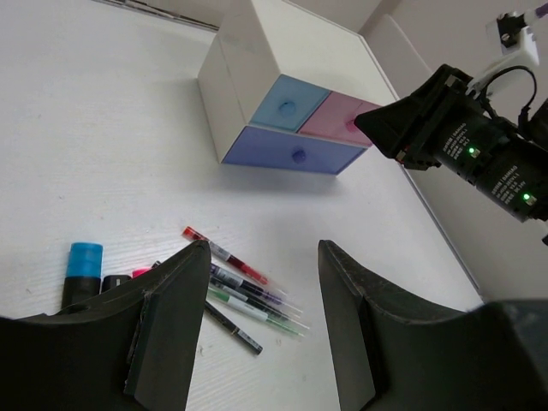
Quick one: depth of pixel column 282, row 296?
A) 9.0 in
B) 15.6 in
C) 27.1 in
B)
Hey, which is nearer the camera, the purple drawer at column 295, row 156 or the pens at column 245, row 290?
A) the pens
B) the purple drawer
A)
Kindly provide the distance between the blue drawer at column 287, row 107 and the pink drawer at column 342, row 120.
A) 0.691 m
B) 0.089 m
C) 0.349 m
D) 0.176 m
B)
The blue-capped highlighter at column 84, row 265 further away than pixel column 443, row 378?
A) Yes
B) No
A)
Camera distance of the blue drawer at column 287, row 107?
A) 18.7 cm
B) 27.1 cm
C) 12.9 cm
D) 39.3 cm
D)
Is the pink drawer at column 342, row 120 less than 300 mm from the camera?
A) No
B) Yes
A)
